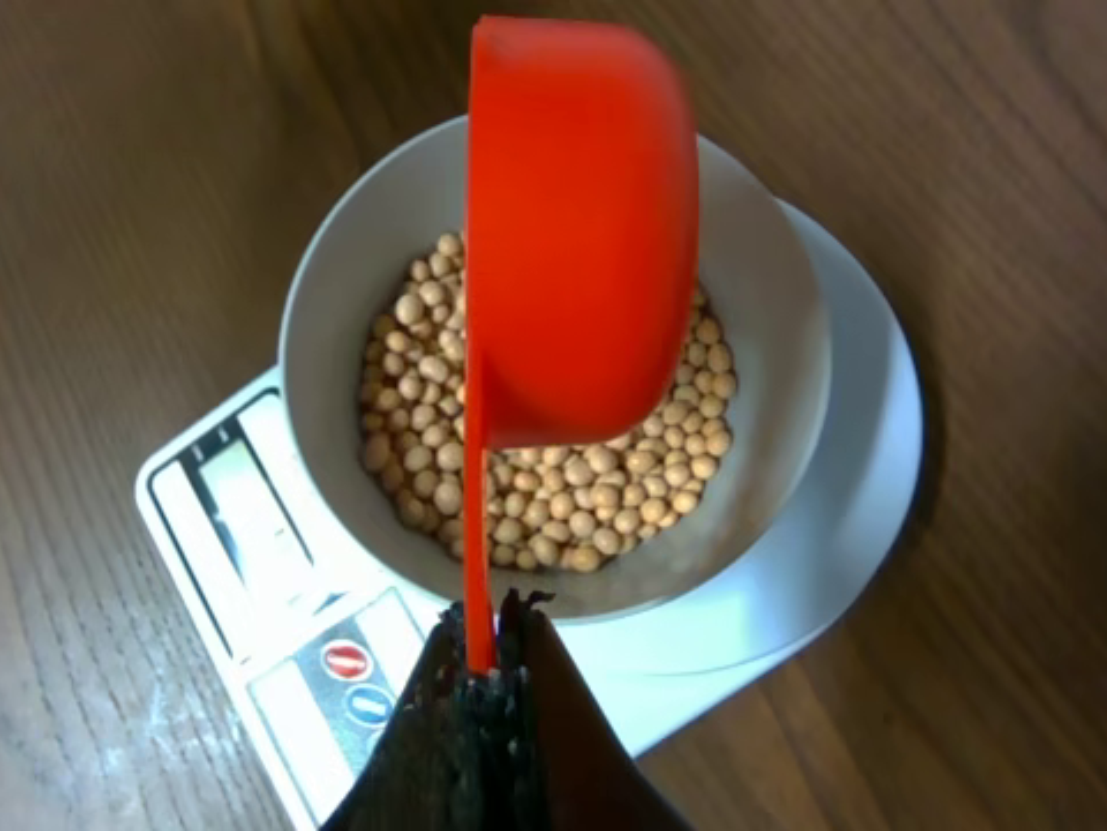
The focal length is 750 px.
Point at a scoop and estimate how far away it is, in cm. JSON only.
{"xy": [582, 146], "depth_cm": 8.9}
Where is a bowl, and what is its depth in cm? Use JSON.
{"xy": [402, 204], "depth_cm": 18.7}
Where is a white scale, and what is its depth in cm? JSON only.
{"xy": [317, 624], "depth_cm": 22.2}
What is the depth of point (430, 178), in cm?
18.7
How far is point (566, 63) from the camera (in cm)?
9.4
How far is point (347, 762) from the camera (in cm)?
21.3
